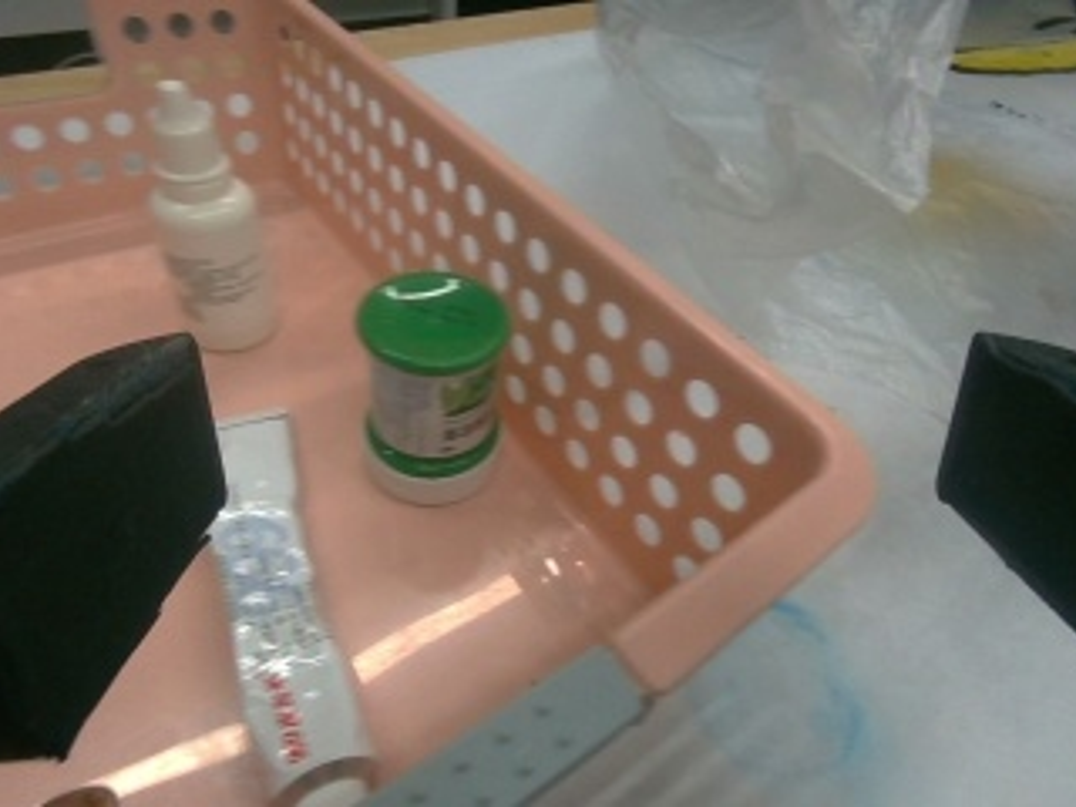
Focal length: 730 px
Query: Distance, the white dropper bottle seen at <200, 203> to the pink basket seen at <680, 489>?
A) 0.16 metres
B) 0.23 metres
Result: A
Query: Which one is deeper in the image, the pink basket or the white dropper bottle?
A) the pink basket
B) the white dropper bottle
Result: B
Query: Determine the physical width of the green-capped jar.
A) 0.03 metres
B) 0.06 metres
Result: A
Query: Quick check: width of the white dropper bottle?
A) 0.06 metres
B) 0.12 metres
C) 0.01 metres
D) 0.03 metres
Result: D
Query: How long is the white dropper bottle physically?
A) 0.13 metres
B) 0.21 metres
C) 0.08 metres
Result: C
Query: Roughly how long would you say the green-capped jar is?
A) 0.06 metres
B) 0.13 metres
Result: A
